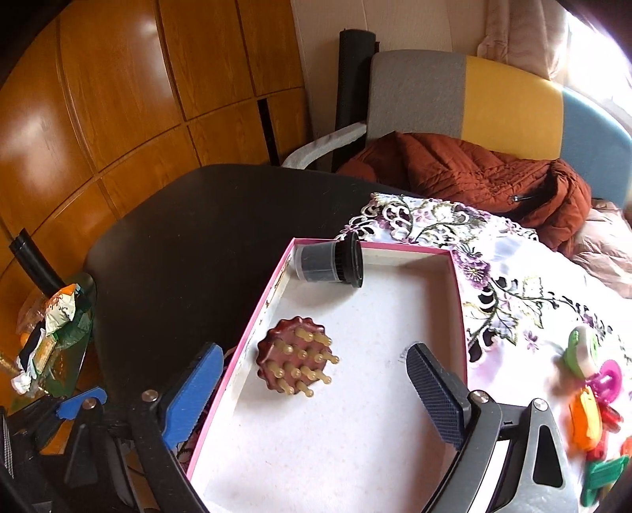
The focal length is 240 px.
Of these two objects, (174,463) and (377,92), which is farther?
(377,92)

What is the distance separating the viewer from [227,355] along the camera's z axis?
9.10 inches

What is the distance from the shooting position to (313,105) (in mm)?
1169

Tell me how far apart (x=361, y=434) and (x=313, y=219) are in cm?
30.2

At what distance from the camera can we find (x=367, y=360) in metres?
0.20

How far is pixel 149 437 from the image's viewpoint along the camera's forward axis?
4.5 centimetres

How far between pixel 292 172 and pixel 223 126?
618 mm

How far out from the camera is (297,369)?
168 mm

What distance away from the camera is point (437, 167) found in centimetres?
51.7

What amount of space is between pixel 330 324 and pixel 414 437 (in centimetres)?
13.4

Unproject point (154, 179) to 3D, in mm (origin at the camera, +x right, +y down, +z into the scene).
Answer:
(-586, -356, 698)

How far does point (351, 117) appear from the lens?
894mm

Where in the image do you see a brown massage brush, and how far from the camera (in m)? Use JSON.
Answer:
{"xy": [295, 363], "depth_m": 0.171}

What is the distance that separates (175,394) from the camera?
0.218 ft

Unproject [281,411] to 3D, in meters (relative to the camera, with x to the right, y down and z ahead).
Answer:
(-0.028, 0.115, 0.182)

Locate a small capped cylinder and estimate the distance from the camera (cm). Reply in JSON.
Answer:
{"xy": [330, 264], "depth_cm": 24.1}

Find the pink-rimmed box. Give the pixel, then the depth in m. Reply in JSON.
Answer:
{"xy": [395, 315], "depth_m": 0.230}

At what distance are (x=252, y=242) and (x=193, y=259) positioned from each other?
10.2 cm

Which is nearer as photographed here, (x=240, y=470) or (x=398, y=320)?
(x=240, y=470)

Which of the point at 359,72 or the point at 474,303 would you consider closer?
the point at 474,303
